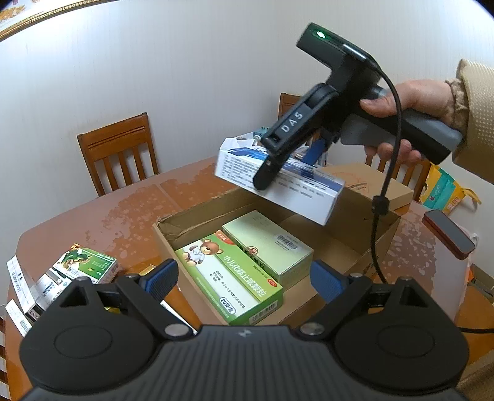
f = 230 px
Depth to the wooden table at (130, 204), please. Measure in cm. 54.8 cm
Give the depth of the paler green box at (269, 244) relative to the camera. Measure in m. 0.327 m
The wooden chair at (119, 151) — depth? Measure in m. 0.994 m
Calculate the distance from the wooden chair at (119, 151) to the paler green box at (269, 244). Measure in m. 0.991 m
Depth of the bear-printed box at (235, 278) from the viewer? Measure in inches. 11.2 in
